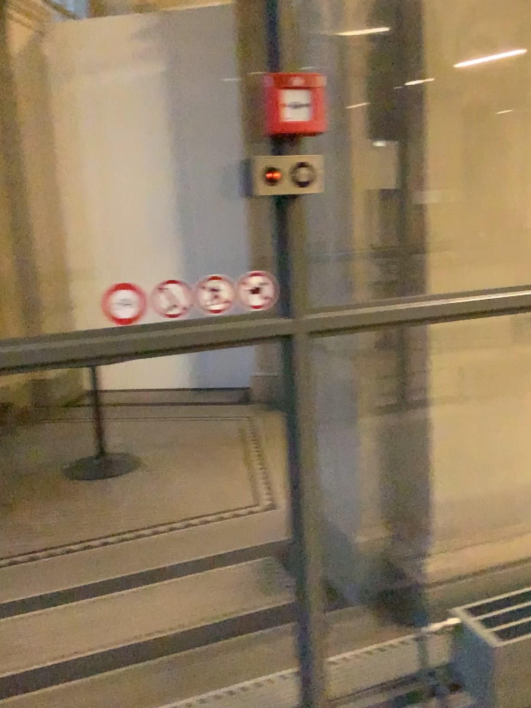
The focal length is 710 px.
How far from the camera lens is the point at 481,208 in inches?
96.3

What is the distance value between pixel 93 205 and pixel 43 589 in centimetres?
139

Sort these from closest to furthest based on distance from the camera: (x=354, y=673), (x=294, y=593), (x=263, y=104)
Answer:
(x=263, y=104), (x=294, y=593), (x=354, y=673)

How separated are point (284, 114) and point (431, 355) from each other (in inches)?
44.2

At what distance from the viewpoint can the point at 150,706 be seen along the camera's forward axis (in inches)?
82.9

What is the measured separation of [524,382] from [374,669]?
3.84ft

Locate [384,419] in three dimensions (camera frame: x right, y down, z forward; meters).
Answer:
(0.42, 0.23, 2.52)

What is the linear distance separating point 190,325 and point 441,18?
1.39 m

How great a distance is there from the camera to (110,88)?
1.58 m

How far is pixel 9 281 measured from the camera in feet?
5.09

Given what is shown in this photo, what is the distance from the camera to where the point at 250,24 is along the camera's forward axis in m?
1.67

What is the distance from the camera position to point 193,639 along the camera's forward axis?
2.21 metres

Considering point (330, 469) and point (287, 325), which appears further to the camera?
point (330, 469)

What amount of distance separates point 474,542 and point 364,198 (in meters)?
1.31

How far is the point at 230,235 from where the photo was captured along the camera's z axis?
5.66 ft

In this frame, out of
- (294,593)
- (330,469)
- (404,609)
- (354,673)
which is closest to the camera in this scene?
(294,593)

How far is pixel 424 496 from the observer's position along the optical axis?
2.53 m

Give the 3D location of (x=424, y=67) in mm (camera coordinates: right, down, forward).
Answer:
(514, -925, 2274)

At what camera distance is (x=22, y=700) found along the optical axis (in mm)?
2168

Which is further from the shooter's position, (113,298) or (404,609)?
(404,609)

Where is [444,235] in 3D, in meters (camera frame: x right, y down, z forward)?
(0.61, -0.41, 2.42)

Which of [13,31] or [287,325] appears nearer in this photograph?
[13,31]

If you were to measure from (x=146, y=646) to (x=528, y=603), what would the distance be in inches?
46.3
